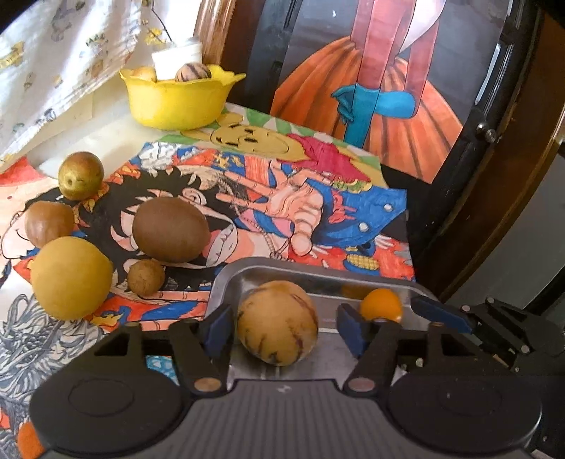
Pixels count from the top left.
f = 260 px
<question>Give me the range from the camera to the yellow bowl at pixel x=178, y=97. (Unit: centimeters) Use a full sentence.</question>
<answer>From the lens, the yellow bowl at pixel x=178, y=97 is about 31.0 centimeters away.</answer>
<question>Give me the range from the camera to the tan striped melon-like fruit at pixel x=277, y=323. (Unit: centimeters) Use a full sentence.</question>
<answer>From the lens, the tan striped melon-like fruit at pixel x=277, y=323 is about 13.8 centimeters away.</answer>
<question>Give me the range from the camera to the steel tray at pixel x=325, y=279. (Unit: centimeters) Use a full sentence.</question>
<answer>From the lens, the steel tray at pixel x=325, y=279 is about 20.9 centimeters away.</answer>
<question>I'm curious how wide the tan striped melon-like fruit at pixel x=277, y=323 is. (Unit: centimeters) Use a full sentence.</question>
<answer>Width-wise, the tan striped melon-like fruit at pixel x=277, y=323 comes in at 4.9 centimeters.</answer>
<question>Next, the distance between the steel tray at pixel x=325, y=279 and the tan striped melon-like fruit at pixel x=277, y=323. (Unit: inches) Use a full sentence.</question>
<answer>The real-world distance between the steel tray at pixel x=325, y=279 and the tan striped melon-like fruit at pixel x=277, y=323 is approximately 3.2 inches.</answer>
